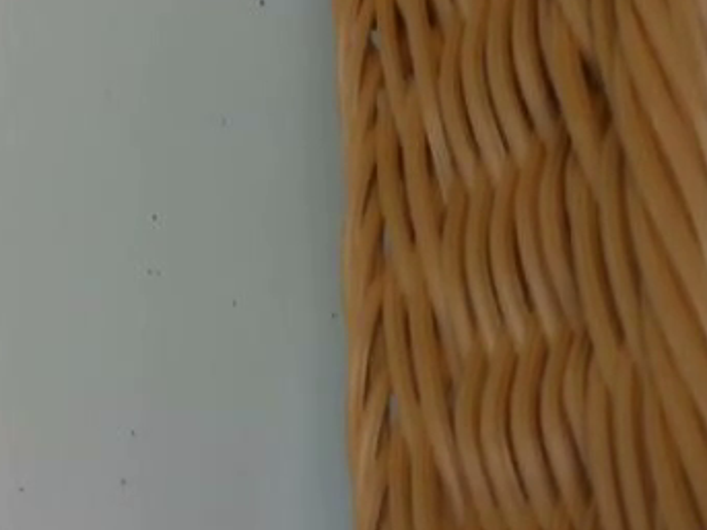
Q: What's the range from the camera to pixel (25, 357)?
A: About 23.5 cm.
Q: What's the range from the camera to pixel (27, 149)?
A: About 24.4 cm.
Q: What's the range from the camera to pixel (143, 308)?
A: About 24.9 cm.
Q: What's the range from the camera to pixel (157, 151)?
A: About 25.7 cm.
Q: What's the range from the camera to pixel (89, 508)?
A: About 23.4 cm.
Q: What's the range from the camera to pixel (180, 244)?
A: About 25.5 cm.
